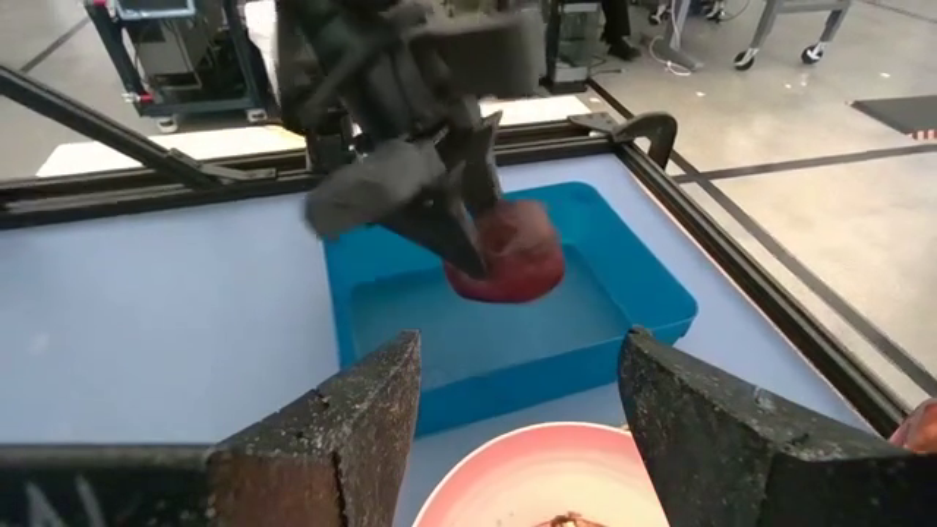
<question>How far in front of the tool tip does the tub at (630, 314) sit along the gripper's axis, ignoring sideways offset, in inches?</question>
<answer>10.6 in along the approach axis.</answer>
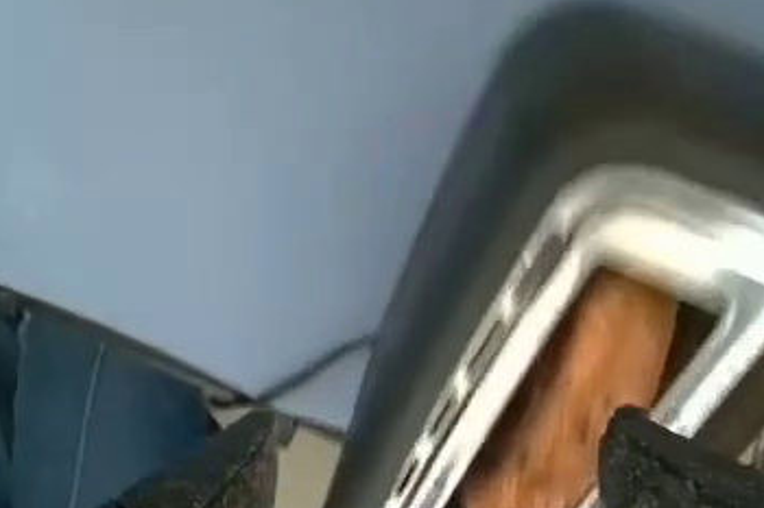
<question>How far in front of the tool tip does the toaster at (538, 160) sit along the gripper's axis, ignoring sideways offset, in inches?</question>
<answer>3.0 in along the approach axis.</answer>
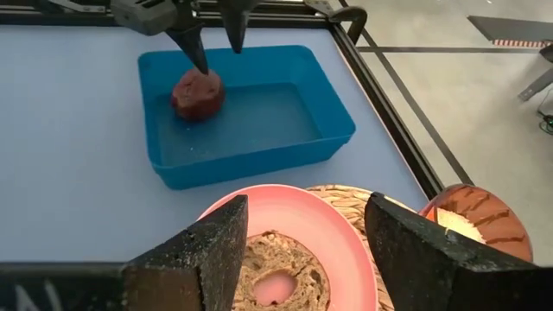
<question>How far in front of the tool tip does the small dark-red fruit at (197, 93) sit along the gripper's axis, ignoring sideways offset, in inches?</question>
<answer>10.7 in along the approach axis.</answer>
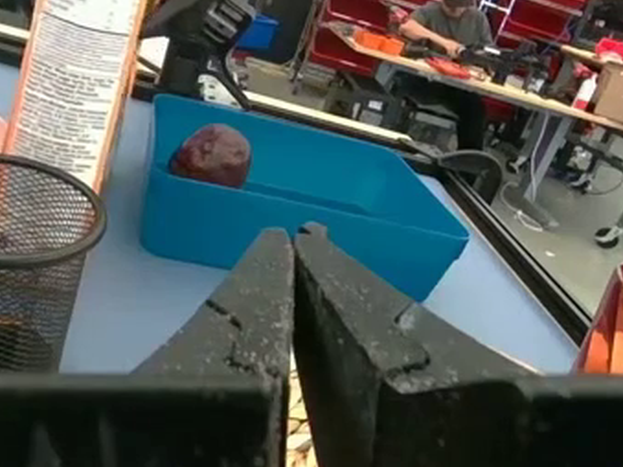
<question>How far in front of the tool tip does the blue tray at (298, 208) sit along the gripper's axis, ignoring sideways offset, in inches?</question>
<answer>11.3 in along the approach axis.</answer>
